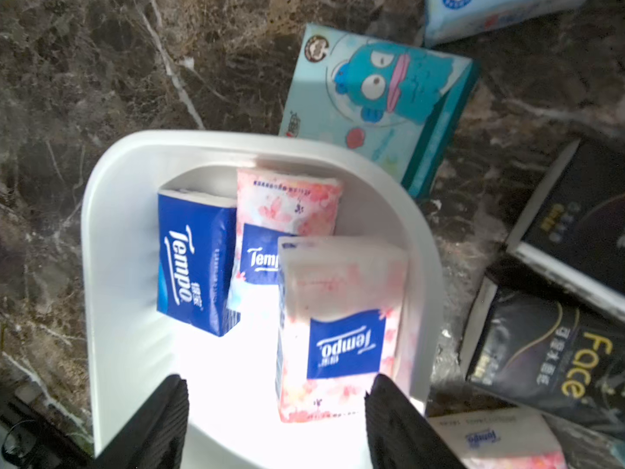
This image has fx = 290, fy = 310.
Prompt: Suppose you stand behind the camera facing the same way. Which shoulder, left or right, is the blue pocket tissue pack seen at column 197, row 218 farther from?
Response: Right.

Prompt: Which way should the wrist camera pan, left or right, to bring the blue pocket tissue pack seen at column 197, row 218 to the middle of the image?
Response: Left.

